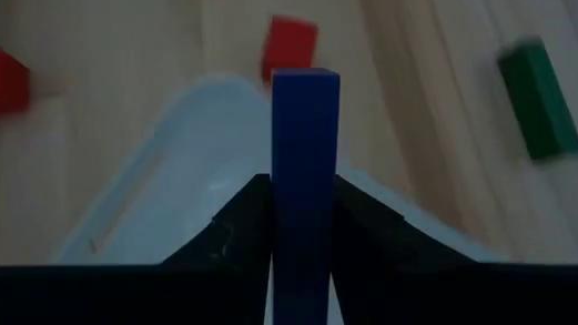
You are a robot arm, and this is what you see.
Using the blue bar located at x=302, y=165 as the baseline, is the green bar located at x=538, y=101 closer to the camera or farther from it? Answer in JSON. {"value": "farther"}
From the viewpoint of the camera, is the green bar located at x=538, y=101 to the right or left of the blue bar located at x=302, y=165? Answer in JSON. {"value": "right"}
with the blue bar located at x=302, y=165 as reference, is the green bar located at x=538, y=101 up or down in the image
Answer in JSON. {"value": "up"}
